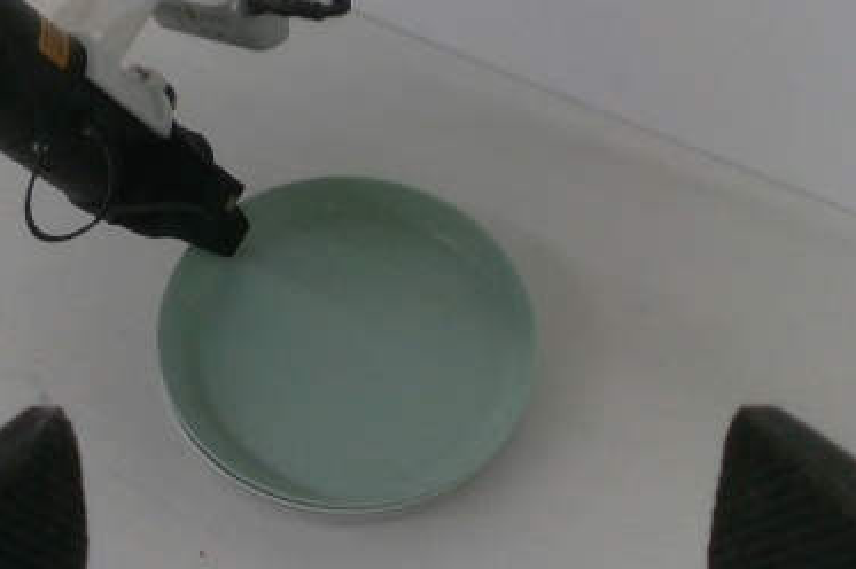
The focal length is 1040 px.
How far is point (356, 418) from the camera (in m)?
0.516
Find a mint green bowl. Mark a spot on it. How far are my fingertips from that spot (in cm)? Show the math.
Where the fingertips would meet: pixel (404, 486), depth ≈ 11.9 cm
Mint green bowl: pixel (349, 336), depth ≈ 54.9 cm
Forward = object depth - fingertip depth = 54.9 - 11.9 = 43.0 cm
Right of the fingertips ≈ -0.5 cm
Down from the fingertips ≈ 3.5 cm
Distance = √(forward² + right² + down²) = √(43.0² + (-0.5)² + 3.5²) = 43.1 cm
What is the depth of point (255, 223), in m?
0.592
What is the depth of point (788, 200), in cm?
62.3
